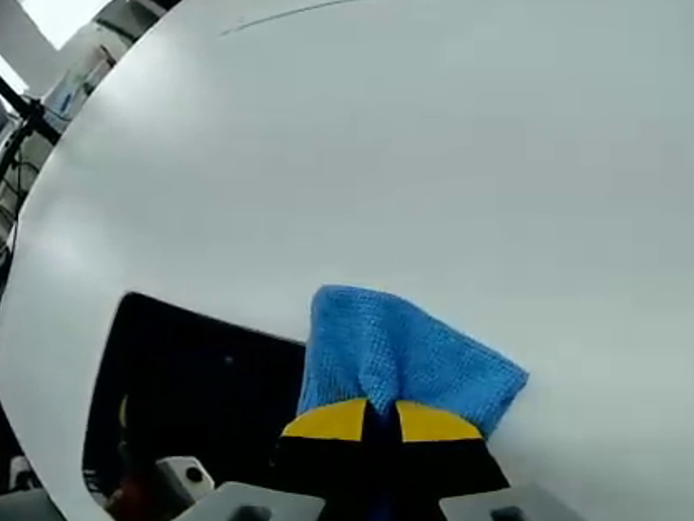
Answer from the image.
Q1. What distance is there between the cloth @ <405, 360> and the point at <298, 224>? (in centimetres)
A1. About 9.9cm.

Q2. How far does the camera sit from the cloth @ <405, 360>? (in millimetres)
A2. About 118mm.

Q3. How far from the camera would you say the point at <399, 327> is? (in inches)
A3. It's 4.9in away.

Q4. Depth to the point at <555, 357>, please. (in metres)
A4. Estimated at 0.117m.

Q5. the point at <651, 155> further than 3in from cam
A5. yes

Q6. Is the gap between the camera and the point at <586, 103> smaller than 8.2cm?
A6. no

